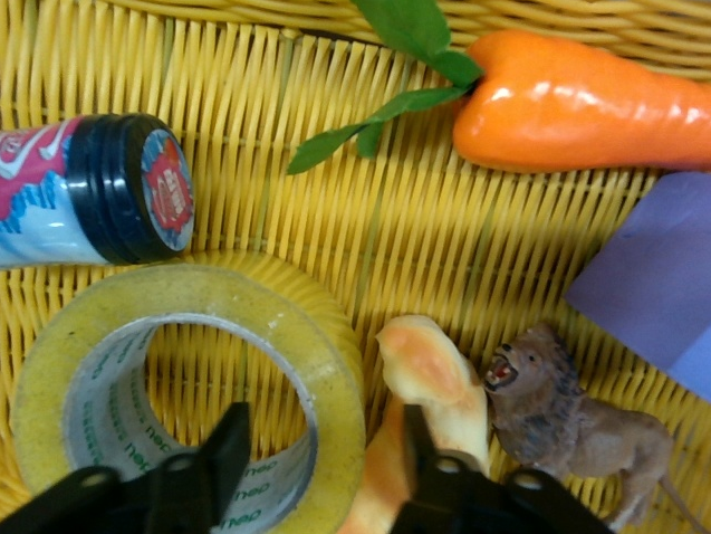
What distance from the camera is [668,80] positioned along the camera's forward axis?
13.3 centimetres

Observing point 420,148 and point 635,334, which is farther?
point 420,148

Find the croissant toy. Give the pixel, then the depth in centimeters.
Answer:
(428, 373), 16.2 centimeters

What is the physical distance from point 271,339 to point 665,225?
0.453 ft

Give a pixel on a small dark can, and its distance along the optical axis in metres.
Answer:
(93, 188), 0.121 metres

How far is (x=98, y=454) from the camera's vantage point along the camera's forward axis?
0.492 feet

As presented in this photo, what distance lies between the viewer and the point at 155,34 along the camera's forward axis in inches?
6.01

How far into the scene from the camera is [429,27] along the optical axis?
0.128 meters

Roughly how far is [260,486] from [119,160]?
130 millimetres

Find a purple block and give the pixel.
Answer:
(669, 278)

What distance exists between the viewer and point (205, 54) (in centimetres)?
15.5

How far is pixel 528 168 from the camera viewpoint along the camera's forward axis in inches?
5.70

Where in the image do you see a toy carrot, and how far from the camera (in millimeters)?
(578,99), 129 millimeters

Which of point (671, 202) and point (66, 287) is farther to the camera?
point (66, 287)

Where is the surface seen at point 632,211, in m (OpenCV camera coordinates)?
(0.108, -0.022, 0.166)

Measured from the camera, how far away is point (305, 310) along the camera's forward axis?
0.438ft

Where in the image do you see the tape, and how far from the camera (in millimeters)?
[165, 292], 128 millimeters

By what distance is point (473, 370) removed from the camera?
0.169 meters

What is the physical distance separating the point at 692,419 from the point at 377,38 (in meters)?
0.209

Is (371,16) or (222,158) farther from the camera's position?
(222,158)

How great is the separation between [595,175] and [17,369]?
0.853ft

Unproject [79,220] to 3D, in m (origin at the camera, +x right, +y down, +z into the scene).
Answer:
(-0.079, -0.013, 0.123)
